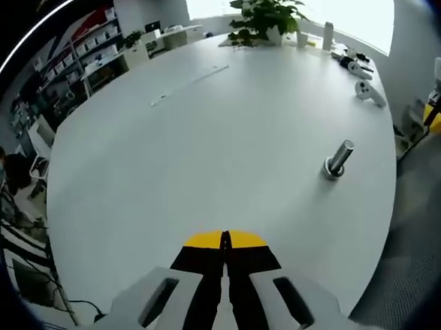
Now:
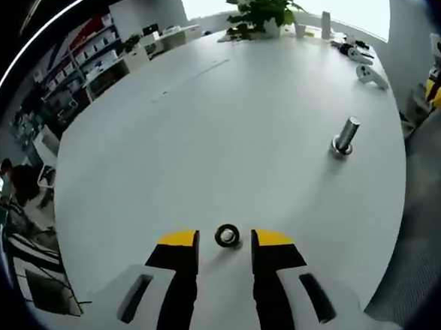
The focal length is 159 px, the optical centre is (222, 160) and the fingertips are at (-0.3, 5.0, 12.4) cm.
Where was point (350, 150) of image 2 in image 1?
[342, 172]
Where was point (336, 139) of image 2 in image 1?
[329, 161]
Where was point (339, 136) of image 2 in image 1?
[332, 158]
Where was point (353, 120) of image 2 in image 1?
[347, 145]
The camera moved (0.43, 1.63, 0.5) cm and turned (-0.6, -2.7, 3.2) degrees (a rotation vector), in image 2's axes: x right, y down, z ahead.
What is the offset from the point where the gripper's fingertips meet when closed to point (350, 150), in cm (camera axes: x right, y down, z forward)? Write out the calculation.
Same point in image 1: (342, 172)
Lens distortion: too large to triangulate
Estimated depth ≈ 17.7 cm
Right of the camera ≈ 18.8 cm
Down from the camera ≈ -1.4 cm
From the fingertips = (right, down, depth) − fingertips = (18.8, -1.4, 17.7) − (-0.3, 5.0, 12.4) = (19.1, -6.4, 5.3) cm
Would closing now pinch that exact spot? no
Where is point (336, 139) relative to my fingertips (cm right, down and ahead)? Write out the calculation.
Same point in image 1: (329, 161)
Lens distortion: too large to triangulate
Estimated depth ≈ 19.0 cm
Right of the camera ≈ 17.0 cm
Down from the camera ≈ -3.0 cm
From the fingertips = (right, down, depth) − fingertips = (17.0, -3.0, 19.0) − (-0.3, 5.0, 12.4) = (17.3, -8.0, 6.6) cm
Would closing now pinch that exact spot? no
